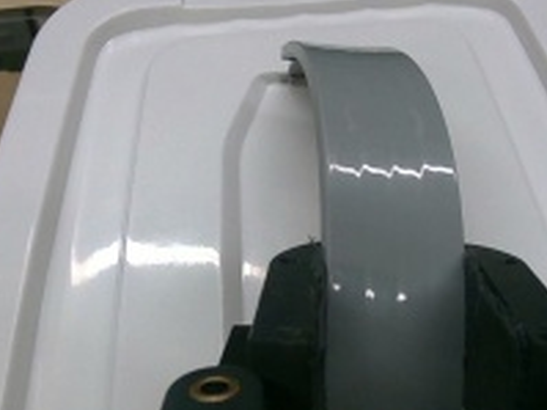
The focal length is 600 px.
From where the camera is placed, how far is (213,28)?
192mm

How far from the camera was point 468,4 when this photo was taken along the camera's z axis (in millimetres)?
190

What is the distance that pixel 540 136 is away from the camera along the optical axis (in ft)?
0.52

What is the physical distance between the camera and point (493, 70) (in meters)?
0.17

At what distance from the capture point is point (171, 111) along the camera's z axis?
0.17 m

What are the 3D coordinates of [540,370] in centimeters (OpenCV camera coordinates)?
(3.1, 1.9, 6.5)

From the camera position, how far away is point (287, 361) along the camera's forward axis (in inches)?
2.72

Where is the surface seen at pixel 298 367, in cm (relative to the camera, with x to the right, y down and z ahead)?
(0.3, 1.9, 6.9)

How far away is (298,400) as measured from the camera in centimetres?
6.9

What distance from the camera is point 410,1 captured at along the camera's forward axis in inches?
7.56

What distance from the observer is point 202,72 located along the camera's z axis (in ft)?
0.59
